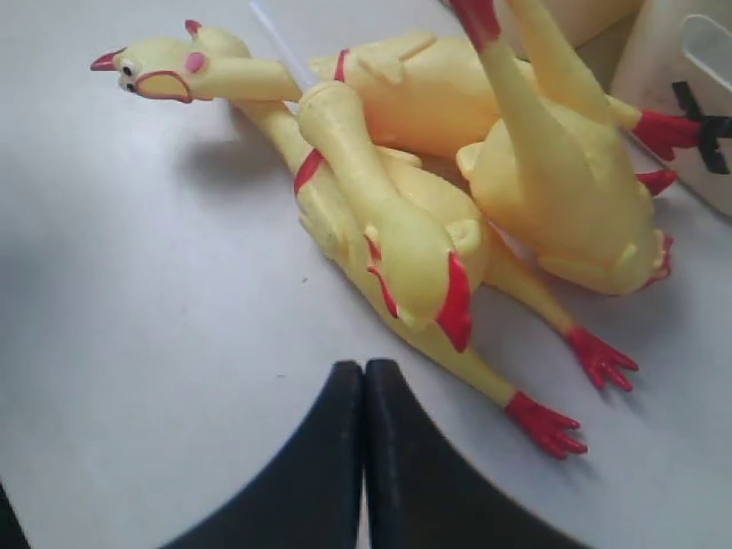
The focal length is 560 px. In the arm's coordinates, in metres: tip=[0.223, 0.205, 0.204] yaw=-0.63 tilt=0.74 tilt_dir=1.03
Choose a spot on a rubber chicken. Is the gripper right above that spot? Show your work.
Rubber chicken: at (336, 200)
Going straight down, the gripper lands at: (385, 447)
Offset right in the picture ~ -0.026 m
Offset up in the picture ~ 0.132 m
Picture right, in the arm's axes = (cos(yaw), sin(yaw)) = (cos(-0.63), sin(-0.63)) = (0.808, -0.589)
Picture up, in the arm's axes = (-sin(yaw), cos(yaw)) = (0.589, 0.808)
Move = offset right * picture right + offset up * picture up = -0.026 * (0.808, -0.589) + 0.132 * (0.589, 0.808) = (0.057, 0.122) m
Goal = tip + move = (0.223, 0.205) + (0.057, 0.122) = (0.280, 0.327) m
Distance to move = sqrt(0.057**2 + 0.122**2) = 0.135 m
Lined up (within 0.02 m)? 0.135 >= 0.02, so no
